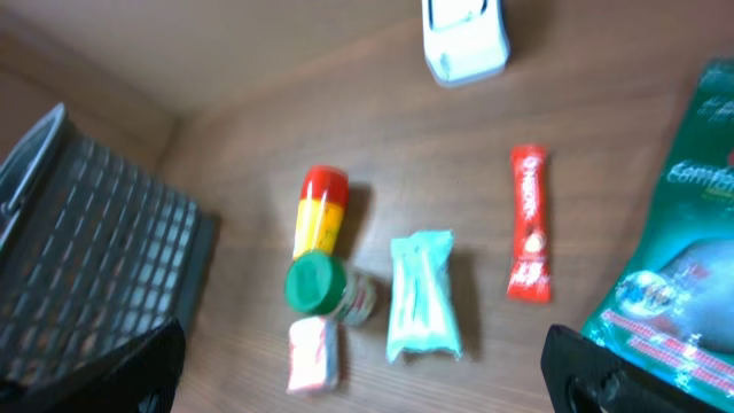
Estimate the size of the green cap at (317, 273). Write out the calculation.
True size ~ 6.2 cm
Opposite edges: (309, 314), (322, 252)
Size in pixels = sqrt((322 - 309)**2 + (314 - 252)**2) = 63 px
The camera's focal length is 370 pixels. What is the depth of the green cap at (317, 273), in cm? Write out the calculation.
Distance from the camera = focal length * true size / size in pixels = 370 * 6.2 / 63 = 36.4 cm
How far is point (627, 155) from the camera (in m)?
0.33
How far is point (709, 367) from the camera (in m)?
0.23
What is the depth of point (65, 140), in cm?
48.6
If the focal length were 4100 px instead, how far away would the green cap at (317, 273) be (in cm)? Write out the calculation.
Distance from the camera = focal length * true size / size in pixels = 4100 * 6.2 / 63 = 403.5 cm
